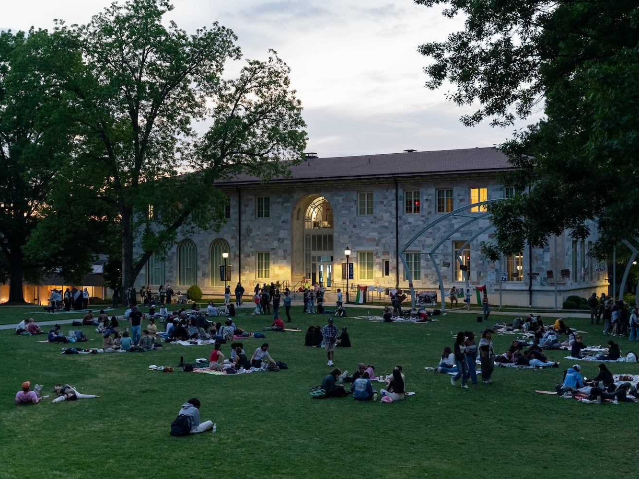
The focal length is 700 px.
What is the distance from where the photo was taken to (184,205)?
44539 millimetres

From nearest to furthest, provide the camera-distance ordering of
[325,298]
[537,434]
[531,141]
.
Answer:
[537,434]
[531,141]
[325,298]

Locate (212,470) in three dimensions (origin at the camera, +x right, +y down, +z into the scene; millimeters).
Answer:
(-1707, 3694, 11152)

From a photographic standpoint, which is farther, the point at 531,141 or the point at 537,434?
the point at 531,141

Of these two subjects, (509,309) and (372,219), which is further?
(372,219)

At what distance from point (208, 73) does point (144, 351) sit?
24.5 metres

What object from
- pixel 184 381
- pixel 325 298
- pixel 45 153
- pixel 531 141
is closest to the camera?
pixel 184 381

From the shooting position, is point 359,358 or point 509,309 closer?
point 359,358

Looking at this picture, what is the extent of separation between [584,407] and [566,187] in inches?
242

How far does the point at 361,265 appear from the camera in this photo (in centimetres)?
5338

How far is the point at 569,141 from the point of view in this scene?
20.7m

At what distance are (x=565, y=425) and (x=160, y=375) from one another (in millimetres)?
11128

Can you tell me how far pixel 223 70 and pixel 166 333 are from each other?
22.1m

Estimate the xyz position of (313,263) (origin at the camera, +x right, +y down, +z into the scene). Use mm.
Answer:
(-508, 1971, 56843)

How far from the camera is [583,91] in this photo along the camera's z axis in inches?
763

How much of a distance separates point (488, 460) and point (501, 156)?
4202 cm

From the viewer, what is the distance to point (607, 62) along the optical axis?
48.4 ft

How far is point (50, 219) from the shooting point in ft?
145

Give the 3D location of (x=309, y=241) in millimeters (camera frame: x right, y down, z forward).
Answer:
(-825, 138, 57185)

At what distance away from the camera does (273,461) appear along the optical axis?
458 inches

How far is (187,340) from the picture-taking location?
2727 centimetres

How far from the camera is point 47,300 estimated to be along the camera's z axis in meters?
69.3

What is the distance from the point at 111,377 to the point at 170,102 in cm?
2797
